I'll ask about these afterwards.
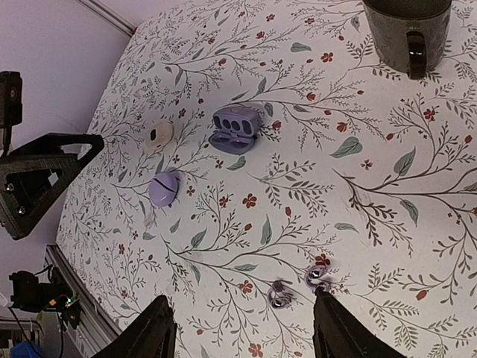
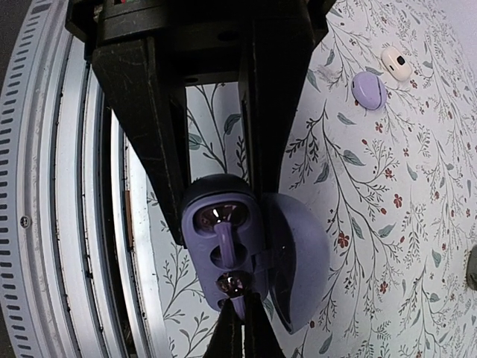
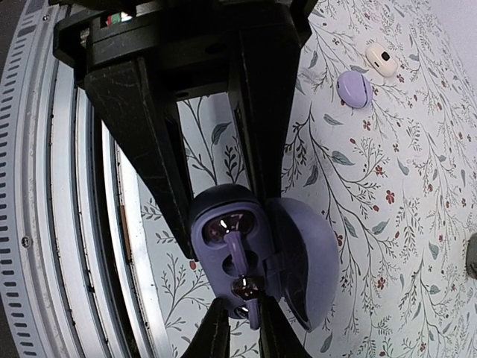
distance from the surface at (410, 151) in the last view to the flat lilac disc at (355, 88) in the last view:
0.126 meters
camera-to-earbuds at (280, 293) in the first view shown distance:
0.238 meters
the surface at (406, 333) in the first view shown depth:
0.162 meters
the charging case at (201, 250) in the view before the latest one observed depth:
0.083 meters
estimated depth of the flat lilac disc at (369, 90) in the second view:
0.260 meters
